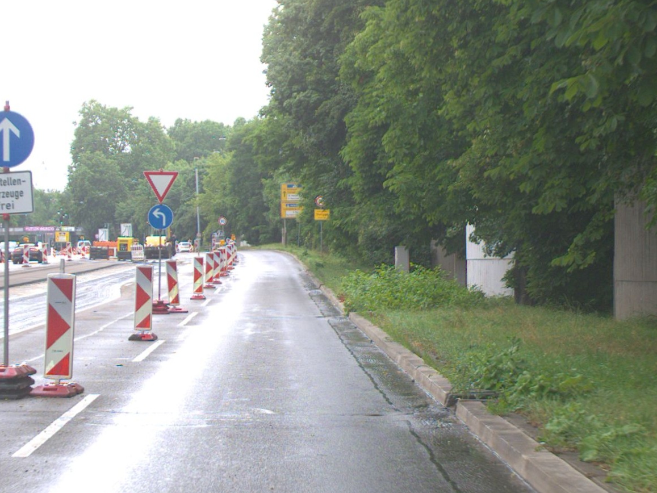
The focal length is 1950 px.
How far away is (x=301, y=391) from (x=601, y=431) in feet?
25.6

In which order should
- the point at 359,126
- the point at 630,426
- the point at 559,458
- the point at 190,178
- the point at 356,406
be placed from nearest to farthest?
the point at 559,458
the point at 630,426
the point at 356,406
the point at 190,178
the point at 359,126

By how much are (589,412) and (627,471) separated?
1949mm

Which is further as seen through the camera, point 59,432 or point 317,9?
point 317,9

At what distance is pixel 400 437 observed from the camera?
1643 centimetres

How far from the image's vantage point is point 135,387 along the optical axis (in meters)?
21.7

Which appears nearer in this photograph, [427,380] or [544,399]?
[544,399]

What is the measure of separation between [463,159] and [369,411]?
25906 millimetres

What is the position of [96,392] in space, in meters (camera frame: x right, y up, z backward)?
(-2.41, -1.51, -20.17)

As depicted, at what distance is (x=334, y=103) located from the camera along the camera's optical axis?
6885cm

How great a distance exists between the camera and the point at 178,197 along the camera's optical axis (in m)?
45.4

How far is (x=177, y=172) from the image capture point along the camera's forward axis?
45399 mm

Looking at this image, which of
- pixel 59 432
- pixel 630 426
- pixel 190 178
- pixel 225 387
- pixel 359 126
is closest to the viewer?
pixel 630 426

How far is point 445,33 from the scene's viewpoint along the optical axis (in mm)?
28729

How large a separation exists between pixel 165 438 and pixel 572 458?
4.02m

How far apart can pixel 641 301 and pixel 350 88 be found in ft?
115

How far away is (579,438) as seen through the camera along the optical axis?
46.0 ft

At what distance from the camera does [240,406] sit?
63.6ft

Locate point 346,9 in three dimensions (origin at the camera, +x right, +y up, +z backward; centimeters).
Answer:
(66, 850, -7061)

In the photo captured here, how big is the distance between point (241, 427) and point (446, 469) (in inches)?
141

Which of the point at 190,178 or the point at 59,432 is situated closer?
the point at 59,432

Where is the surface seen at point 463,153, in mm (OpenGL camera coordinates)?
(3076, 2109, -44705)

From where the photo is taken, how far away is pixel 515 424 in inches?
640
